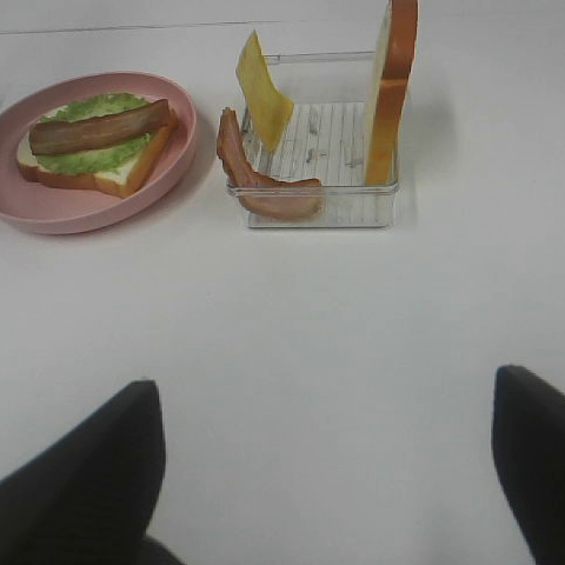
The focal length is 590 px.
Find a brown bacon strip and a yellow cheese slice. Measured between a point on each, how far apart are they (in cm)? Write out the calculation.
Brown bacon strip: pixel (51, 138), depth ≈ 51.5 cm
Yellow cheese slice: pixel (270, 108), depth ≈ 54.3 cm
Difference in the image plane ≈ 19.1 cm
Depth difference = 54.3 − 51.5 = 2.8 cm
Straight-line distance = √(difference in the image plane² + depth difference²) = √(19.1² + 2.8²) = 19.3 cm
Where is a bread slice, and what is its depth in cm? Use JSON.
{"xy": [124, 181], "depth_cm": 49.2}
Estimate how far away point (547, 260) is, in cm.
44.0
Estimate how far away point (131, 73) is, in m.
0.59
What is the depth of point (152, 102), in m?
0.53
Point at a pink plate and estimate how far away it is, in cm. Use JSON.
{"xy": [32, 206], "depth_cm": 50.6}
